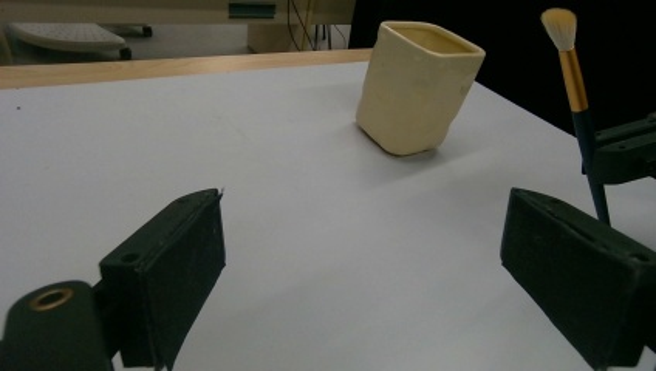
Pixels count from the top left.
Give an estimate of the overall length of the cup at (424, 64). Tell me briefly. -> The maximum extent of the cup at (424, 64) is roughly 134mm.
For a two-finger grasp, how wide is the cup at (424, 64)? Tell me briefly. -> Width-wise, the cup at (424, 64) comes in at 93mm.
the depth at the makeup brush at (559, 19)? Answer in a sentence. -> The makeup brush at (559, 19) has a depth from the camera of 153mm.
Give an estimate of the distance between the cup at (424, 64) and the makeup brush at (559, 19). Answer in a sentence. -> The actual distance between the cup at (424, 64) and the makeup brush at (559, 19) is close to 124mm.
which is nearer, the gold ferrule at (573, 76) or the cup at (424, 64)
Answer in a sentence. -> Of the gold ferrule at (573, 76) and the cup at (424, 64), the one in front from the camera's view is the gold ferrule.
